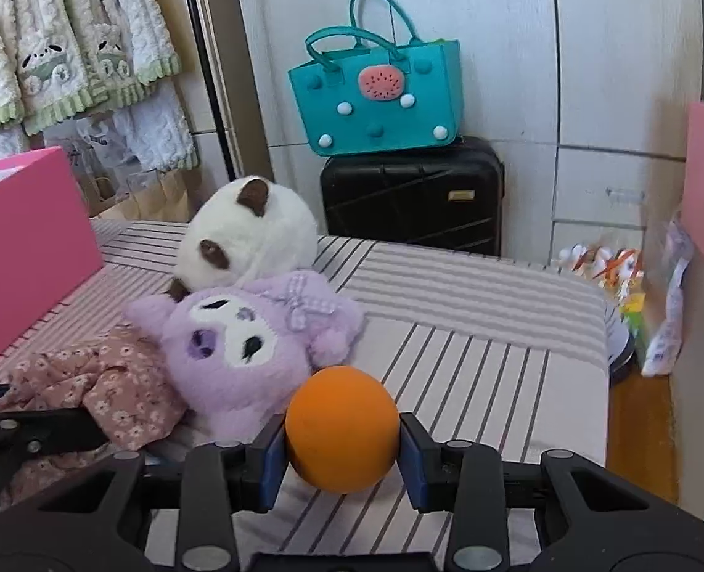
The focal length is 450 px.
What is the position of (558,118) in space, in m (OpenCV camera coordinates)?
(0.449, -0.372, 0.887)

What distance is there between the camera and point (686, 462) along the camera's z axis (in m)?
0.728

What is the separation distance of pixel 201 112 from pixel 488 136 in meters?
0.807

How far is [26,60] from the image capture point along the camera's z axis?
0.753 meters

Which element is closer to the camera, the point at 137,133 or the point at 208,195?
the point at 137,133

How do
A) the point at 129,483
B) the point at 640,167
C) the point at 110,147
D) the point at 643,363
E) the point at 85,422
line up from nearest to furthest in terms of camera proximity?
the point at 129,483 → the point at 85,422 → the point at 640,167 → the point at 643,363 → the point at 110,147

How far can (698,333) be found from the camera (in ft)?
2.547

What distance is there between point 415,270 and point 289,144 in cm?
90.7

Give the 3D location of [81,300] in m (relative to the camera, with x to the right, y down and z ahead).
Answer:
(-0.207, 0.008, 0.309)

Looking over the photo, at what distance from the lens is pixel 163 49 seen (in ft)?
3.306

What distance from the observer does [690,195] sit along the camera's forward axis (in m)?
0.682

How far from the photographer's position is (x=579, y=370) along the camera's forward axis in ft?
0.656

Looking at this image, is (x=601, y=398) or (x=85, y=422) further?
(x=601, y=398)

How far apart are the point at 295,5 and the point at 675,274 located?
101.7 centimetres

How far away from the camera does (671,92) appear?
756 millimetres

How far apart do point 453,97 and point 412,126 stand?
0.321 feet

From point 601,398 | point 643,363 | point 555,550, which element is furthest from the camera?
point 643,363

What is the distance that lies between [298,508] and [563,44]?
0.983 meters

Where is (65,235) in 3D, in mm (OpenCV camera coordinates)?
(-222, -44, 308)

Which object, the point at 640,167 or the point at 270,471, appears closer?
the point at 270,471

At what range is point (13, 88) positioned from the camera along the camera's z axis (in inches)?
28.99

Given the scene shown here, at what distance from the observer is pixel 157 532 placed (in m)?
0.149

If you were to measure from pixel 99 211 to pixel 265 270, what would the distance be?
1.184 meters
